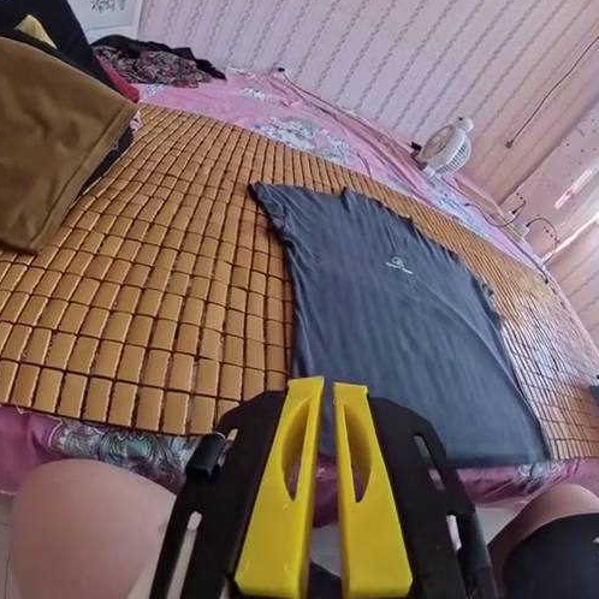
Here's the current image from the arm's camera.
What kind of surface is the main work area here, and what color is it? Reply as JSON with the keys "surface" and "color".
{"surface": "mat made of small rectangular tiles", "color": "tan brown"}
Pick the nearer of the point at (218,521) and the gray short-sleeve shirt @ (402,319).
the point at (218,521)
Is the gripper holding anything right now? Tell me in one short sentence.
No, there is nothing held between the gripper's yellow fingers.
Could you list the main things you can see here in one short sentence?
I can see a dark T-shirt, a tiled mat, a brown piece of fabric, other piled clothes, a small white fan, pink floral bedding and a patterned wall.
From the camera's point of view, which is nearer: the point at (158,349) or the point at (183,161)?
the point at (158,349)
